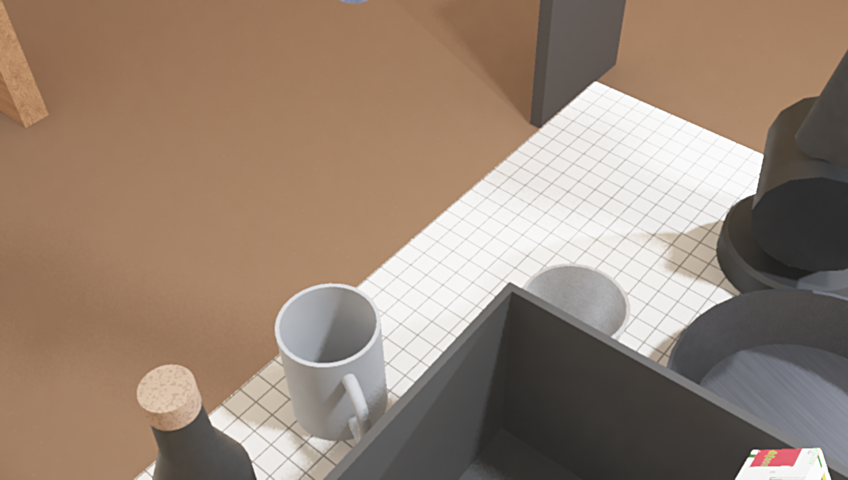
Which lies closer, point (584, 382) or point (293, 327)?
point (584, 382)

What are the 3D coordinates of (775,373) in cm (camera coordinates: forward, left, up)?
(73.4, -29.0, -11.0)

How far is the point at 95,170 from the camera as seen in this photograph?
2.207 m

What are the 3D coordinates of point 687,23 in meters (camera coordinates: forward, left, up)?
(2.597, -0.769, 0.632)

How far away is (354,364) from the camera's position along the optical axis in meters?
0.640

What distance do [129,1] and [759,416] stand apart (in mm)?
2514

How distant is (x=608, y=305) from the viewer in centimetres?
71.8

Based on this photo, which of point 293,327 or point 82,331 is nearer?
point 293,327

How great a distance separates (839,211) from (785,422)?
0.561ft

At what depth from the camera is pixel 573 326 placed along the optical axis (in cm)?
56.5

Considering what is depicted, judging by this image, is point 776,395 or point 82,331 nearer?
point 776,395

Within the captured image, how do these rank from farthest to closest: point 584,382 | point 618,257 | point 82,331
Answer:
point 82,331 → point 618,257 → point 584,382

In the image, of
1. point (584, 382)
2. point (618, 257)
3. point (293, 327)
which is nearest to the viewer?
point (584, 382)

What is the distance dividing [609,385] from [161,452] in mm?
280

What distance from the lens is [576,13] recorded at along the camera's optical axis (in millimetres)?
2126

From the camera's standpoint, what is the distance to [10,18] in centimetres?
269.7

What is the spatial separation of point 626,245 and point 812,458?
1.326ft

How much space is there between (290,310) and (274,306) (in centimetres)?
123.7

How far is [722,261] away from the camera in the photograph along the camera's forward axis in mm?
809

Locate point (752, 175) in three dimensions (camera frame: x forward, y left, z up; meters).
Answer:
(0.906, -0.334, 0.066)

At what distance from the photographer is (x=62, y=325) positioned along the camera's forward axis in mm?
1869

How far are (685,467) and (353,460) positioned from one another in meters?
0.225

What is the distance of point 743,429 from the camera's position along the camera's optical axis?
51.9cm
